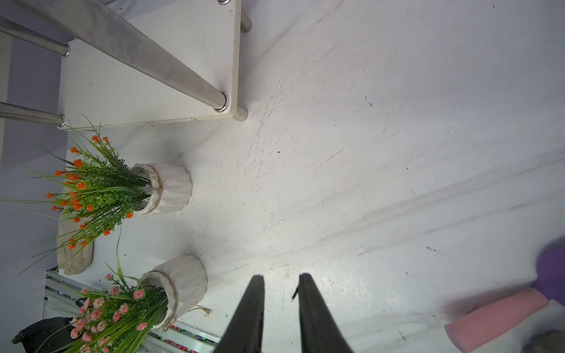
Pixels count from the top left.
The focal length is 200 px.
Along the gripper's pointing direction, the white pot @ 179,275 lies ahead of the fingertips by seventeen centimetres.
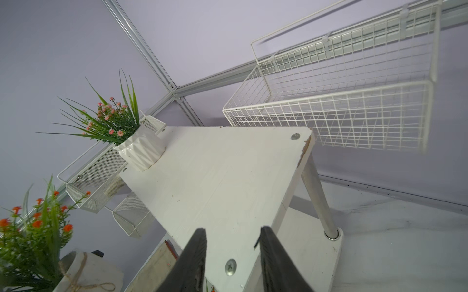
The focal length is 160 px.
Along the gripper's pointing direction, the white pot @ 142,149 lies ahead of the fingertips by twenty-seven centimetres.
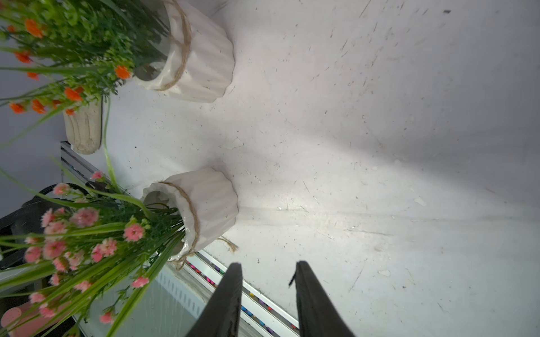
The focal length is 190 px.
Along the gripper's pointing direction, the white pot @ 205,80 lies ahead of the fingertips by sixteen centimetres.
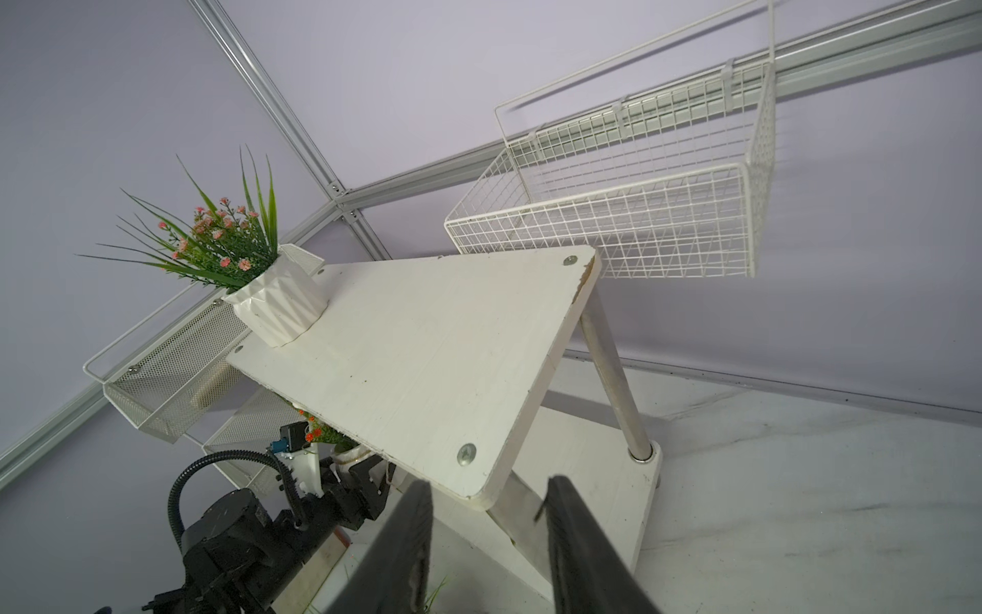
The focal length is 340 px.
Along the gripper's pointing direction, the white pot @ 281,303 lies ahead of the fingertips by thirty centimetres.
